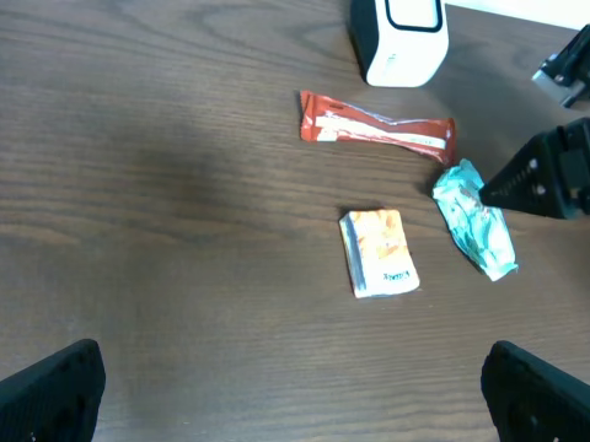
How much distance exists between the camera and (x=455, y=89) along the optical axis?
19.42 inches

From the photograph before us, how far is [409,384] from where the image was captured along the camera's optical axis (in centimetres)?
33.6

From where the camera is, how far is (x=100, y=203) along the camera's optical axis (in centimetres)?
31.8

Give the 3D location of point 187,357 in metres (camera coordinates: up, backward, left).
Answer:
(-0.102, -0.295, 0.080)

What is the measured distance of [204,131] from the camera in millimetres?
369

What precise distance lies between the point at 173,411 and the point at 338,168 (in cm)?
25.6

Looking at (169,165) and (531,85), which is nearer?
(169,165)

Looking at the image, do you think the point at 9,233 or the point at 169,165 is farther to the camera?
the point at 169,165

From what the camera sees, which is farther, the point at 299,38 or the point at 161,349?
the point at 299,38

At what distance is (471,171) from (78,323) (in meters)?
0.376

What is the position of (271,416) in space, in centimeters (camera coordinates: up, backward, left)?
(-14.6, -29.6, 1.8)

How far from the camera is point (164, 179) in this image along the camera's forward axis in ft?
1.118

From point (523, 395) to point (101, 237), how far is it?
0.302 metres

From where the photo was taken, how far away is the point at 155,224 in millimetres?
324

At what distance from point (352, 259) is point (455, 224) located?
123mm

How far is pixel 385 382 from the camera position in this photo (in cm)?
33.1

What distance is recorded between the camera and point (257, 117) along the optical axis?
1.287 ft
